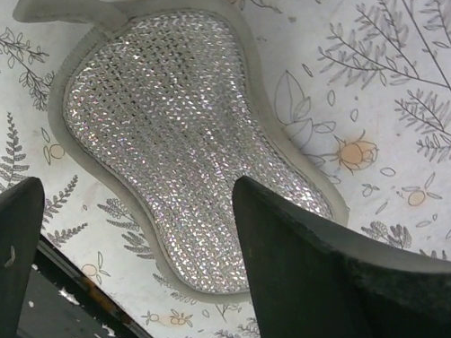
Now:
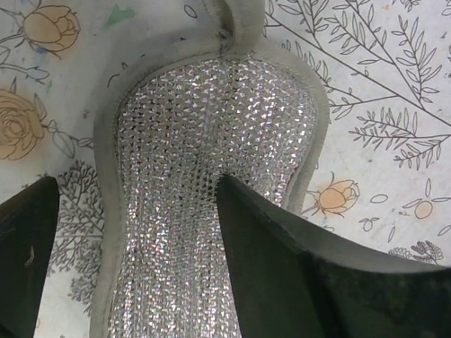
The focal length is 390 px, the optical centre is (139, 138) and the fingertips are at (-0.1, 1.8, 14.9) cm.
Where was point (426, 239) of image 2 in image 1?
[405, 225]
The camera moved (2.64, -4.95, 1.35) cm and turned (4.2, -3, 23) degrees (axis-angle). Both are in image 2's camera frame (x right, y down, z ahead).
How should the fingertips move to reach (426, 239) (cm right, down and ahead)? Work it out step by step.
Same point in image 1: (405, 225)
Lens distortion: small
With the camera's turn undone = (405, 225) rotated by (-4.2, 3, -23) degrees = (458, 137)
Parallax in y = 137 - 239 = -102 px
Pixels from centre = 137 - 138 = -1 px
Depth = (focal length * move down - pixels from centre * move ahead) / parallax = (390 * (-4.95) - (-1) * 1.35) / (-102) = (-1930.5 - (-1.35)) / (-102) = -1929.15 / (-102) = 18.9 cm
Right of the camera ≈ 14.1 cm
Down from the camera ≈ 5.0 cm
Offset = (right, down, depth) - fingertips = (14.1, 5.0, 18.9) - (-0.1, 1.8, 14.9) = (14.2, 3.2, 4.0) cm
Would closing now pinch that exact spot? no
